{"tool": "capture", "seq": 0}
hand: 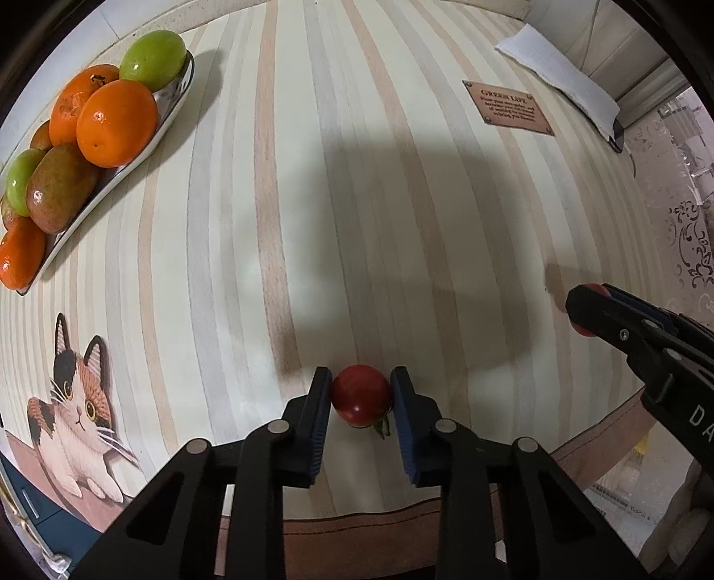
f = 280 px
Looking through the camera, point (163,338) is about 0.127 m away.
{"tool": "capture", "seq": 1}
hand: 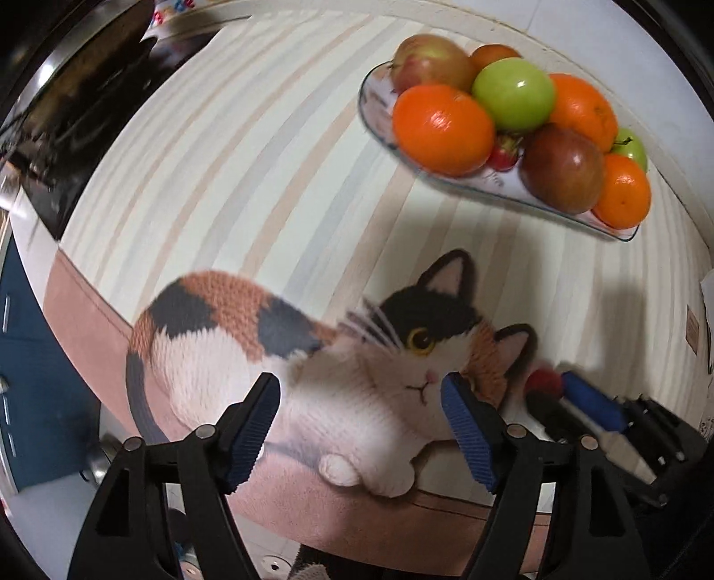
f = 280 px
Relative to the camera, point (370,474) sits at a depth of 0.145 m.
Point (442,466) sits 0.145 m from the camera.
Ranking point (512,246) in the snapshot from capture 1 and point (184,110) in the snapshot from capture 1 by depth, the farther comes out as point (184,110) in the snapshot from capture 1.
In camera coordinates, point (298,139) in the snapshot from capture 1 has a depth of 0.182 m.
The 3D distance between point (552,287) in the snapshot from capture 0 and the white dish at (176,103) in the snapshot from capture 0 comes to 0.263 m.
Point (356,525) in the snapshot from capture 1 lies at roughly 0.139 m from the camera.
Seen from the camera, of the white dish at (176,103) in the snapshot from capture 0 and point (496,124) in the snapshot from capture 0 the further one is point (496,124) in the snapshot from capture 0.
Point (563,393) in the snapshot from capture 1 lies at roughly 0.133 m from the camera.
